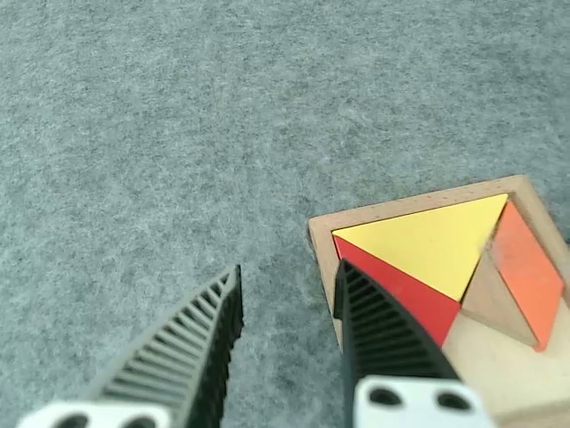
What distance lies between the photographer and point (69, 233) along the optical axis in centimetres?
21.2

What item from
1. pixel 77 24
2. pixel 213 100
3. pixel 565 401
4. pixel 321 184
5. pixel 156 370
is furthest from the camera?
pixel 77 24

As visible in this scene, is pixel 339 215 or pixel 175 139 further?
pixel 175 139

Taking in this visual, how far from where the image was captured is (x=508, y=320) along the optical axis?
171mm

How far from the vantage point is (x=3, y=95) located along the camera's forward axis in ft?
0.840

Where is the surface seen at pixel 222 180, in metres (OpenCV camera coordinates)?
(-0.034, -0.020, 0.216)

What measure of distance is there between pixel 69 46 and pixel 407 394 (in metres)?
0.294

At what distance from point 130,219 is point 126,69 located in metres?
0.106

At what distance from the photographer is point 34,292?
7.85 inches

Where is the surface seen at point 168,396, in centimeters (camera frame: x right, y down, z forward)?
(-2.2, 3.5, 7.8)

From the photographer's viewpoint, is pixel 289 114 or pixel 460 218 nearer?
pixel 460 218

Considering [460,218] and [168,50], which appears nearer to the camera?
[460,218]

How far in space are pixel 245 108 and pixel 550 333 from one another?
0.188 metres

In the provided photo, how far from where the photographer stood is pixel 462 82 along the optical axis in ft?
0.750

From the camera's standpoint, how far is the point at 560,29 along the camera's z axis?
0.238 metres

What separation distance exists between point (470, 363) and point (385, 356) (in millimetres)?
103

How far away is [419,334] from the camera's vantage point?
0.305ft

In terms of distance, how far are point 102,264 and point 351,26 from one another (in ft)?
0.662

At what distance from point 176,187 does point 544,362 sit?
18.9cm

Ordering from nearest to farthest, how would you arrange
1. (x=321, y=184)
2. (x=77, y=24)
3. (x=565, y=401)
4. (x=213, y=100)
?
(x=565, y=401) < (x=321, y=184) < (x=213, y=100) < (x=77, y=24)

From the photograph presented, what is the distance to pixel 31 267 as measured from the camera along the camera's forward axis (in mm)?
206

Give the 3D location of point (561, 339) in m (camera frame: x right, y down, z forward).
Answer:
(0.117, 0.051, 0.169)

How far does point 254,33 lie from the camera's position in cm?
25.8
